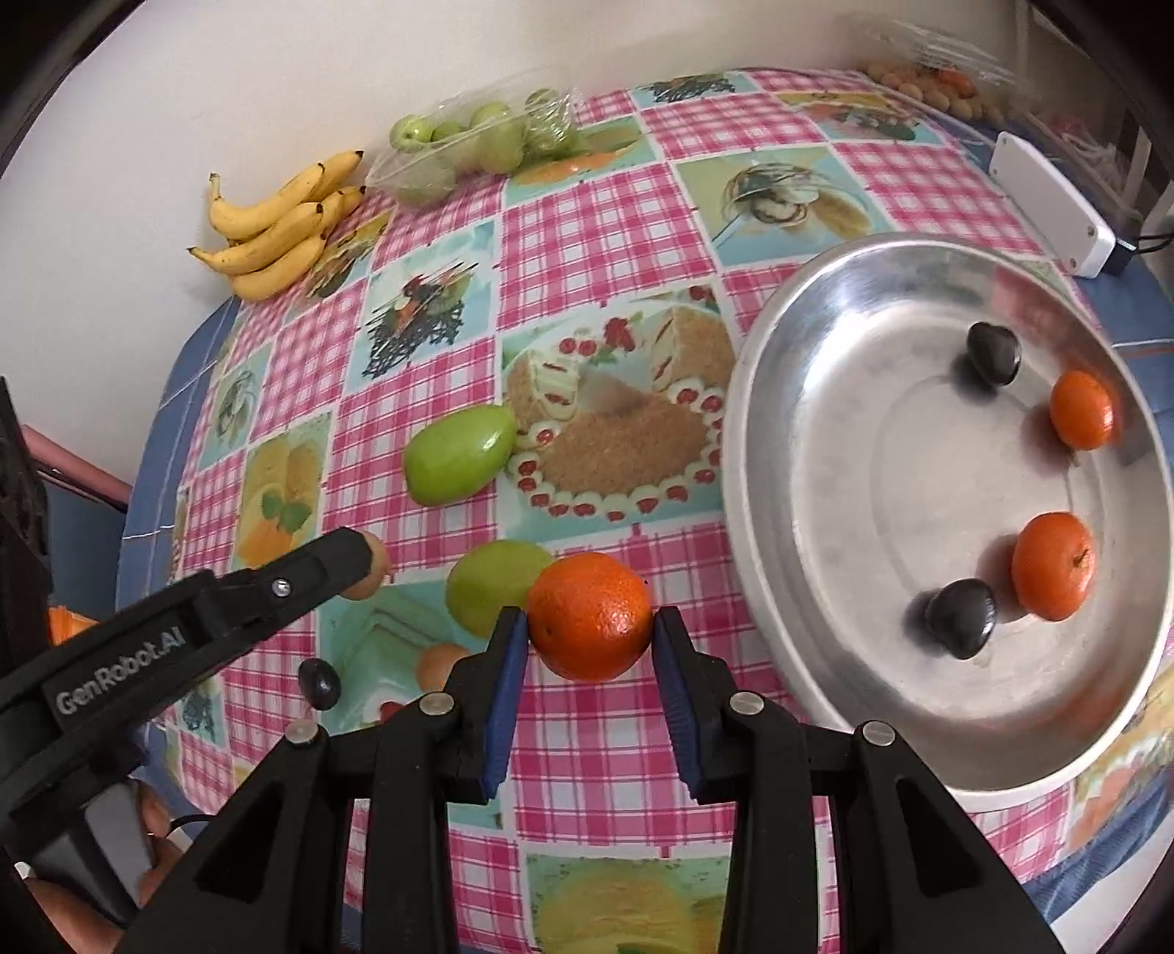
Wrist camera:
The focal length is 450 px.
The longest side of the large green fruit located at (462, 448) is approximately 2 in.
